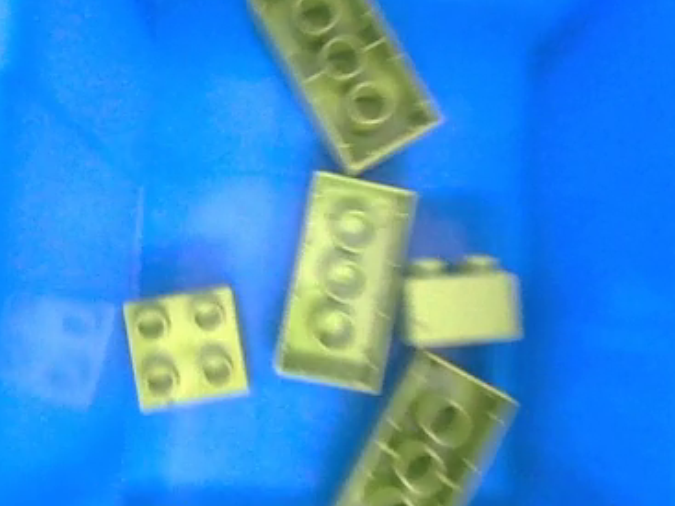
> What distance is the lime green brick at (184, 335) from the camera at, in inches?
8.3
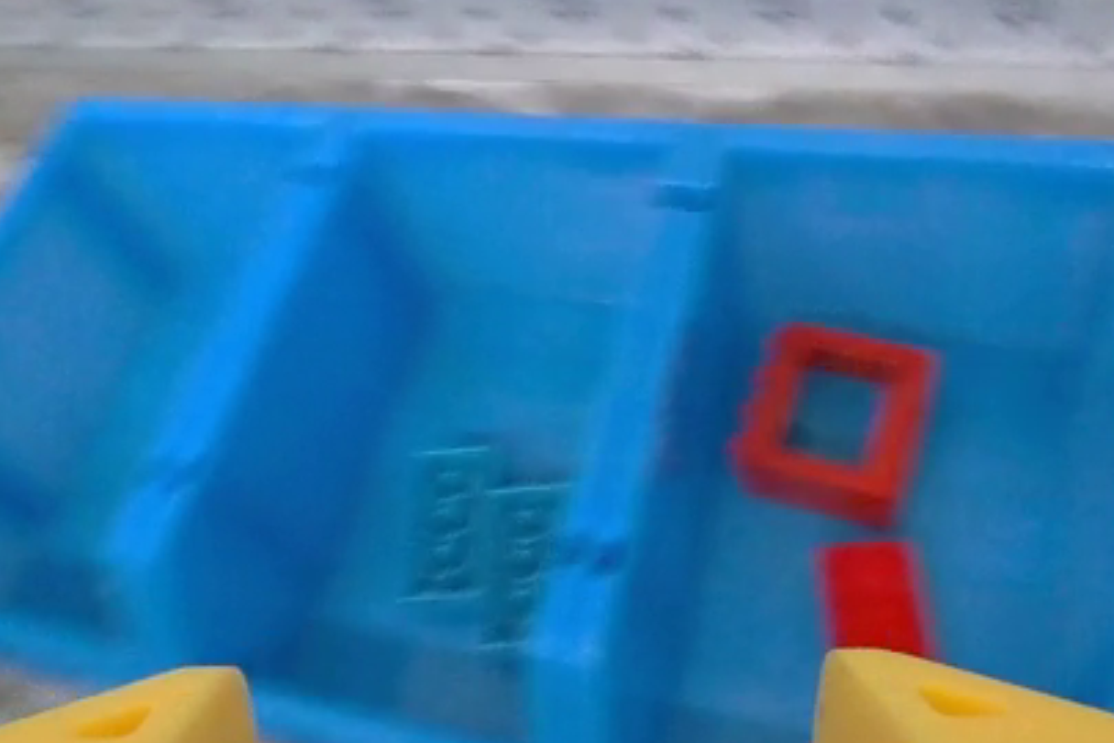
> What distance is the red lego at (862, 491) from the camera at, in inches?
15.3
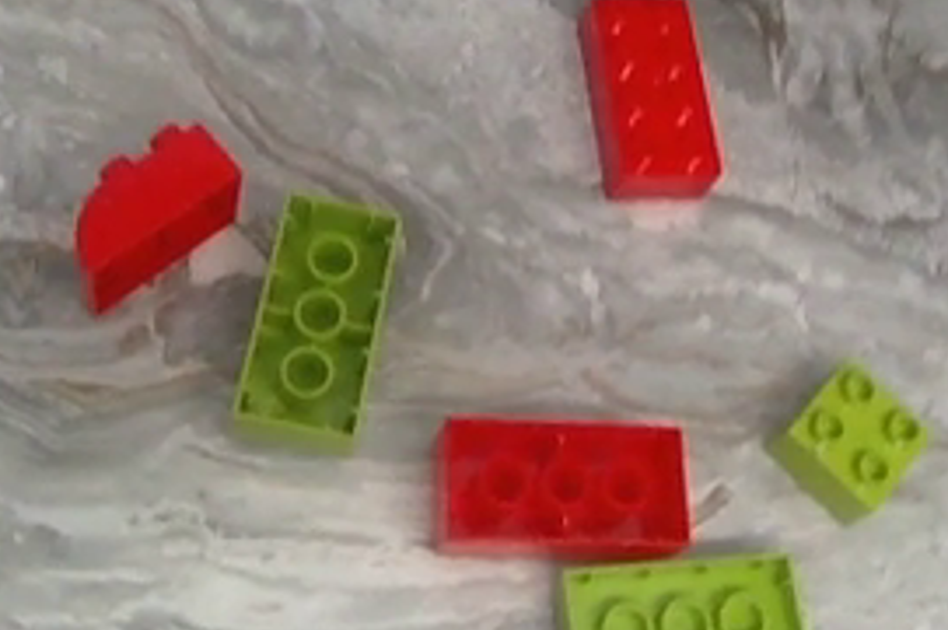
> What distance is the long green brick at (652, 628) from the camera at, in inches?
13.7
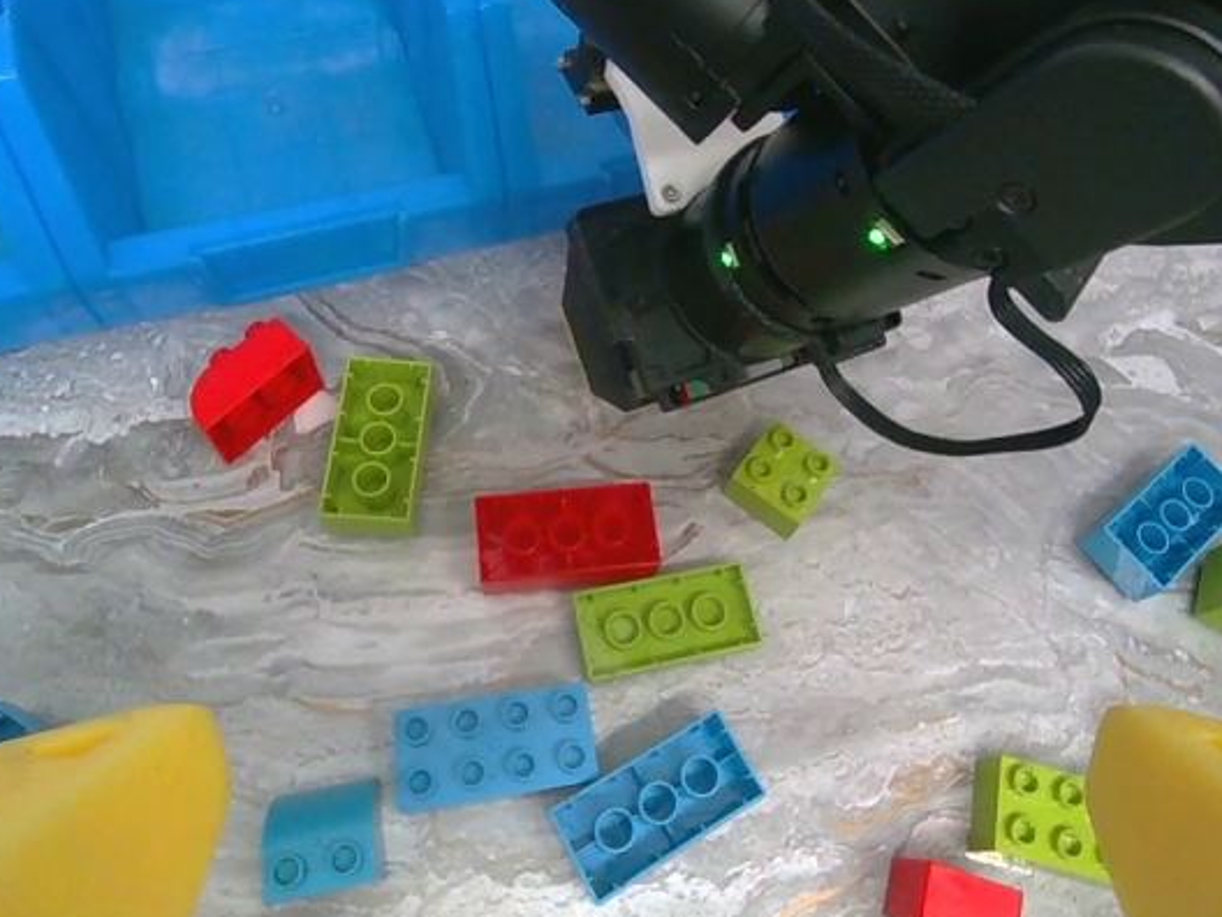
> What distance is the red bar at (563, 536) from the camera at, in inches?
12.7
